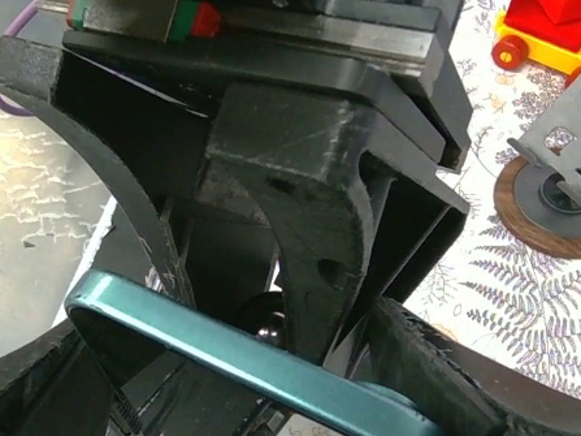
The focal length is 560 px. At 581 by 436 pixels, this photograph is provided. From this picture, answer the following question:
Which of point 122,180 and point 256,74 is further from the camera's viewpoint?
point 122,180

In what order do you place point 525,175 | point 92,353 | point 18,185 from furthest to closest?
point 18,185, point 525,175, point 92,353

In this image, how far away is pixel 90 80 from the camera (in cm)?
10.4

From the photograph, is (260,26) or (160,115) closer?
(260,26)

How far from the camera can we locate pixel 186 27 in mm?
88

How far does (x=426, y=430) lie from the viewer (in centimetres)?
8.6

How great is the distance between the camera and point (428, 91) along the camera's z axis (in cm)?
8.4

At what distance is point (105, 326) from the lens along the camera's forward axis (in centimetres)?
9.6

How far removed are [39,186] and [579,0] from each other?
455 mm

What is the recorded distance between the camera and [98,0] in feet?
0.32

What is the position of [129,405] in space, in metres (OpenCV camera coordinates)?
(-0.037, 0.043, 0.125)

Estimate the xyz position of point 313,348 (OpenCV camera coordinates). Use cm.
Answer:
(0.5, 3.2, 13.7)

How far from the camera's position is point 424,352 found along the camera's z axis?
0.10 meters

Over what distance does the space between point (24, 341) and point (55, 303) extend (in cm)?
3.4

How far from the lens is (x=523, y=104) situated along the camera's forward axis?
47.9 centimetres

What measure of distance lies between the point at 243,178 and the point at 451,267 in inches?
13.32

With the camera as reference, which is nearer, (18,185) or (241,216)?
(241,216)

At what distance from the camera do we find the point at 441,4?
0.08m

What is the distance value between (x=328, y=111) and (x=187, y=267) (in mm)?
82

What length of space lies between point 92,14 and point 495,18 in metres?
0.52

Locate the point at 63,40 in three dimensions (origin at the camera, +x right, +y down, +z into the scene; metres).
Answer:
(-0.040, -0.031, 0.098)

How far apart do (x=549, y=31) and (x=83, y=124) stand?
0.46m

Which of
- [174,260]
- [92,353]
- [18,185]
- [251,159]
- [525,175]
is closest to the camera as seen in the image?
[251,159]
